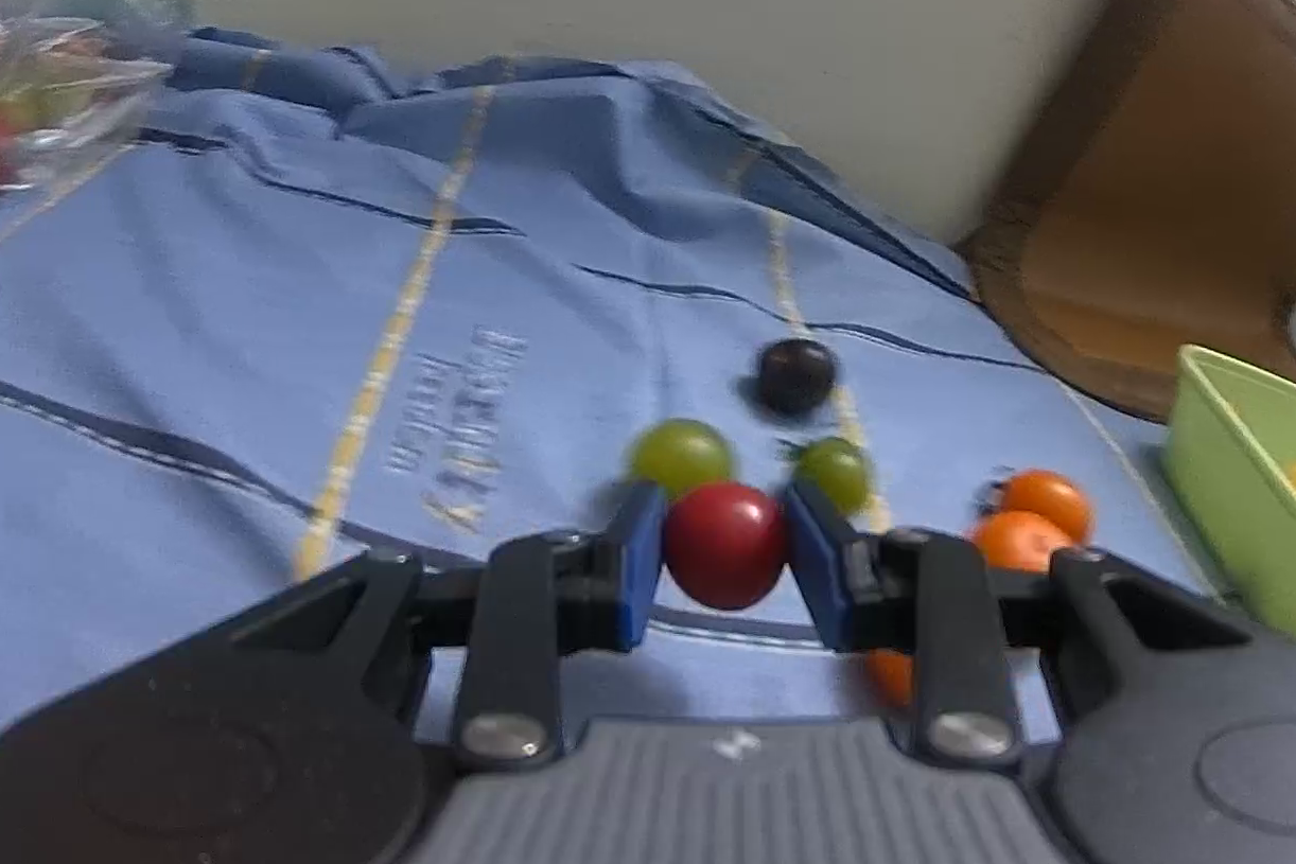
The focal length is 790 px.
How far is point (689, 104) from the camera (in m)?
0.389
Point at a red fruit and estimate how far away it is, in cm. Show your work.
Position in the image: (725, 532)
Edges: (725, 482), (725, 610)
Size in the image = 610 − 482 = 128 px
Real size ≈ 2.4 cm
Distance from the camera = focal length × real size / size in the image = 790 × 2.4 / 128 = 14.8 cm
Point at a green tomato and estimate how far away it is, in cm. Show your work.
Position in the image: (678, 456)
Edges: (631, 475), (724, 439)
Size in the image = √((724 − 631)² + (475 − 439)²) = 100 px
Real size ≈ 2.6 cm
Distance from the camera = focal length × real size / size in the image = 790 × 2.6 / 100 = 20.5 cm
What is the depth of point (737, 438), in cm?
25.5
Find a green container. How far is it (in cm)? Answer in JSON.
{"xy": [1244, 441], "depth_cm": 27.9}
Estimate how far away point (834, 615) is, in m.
0.109
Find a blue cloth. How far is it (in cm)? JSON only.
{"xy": [107, 427], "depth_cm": 15.1}
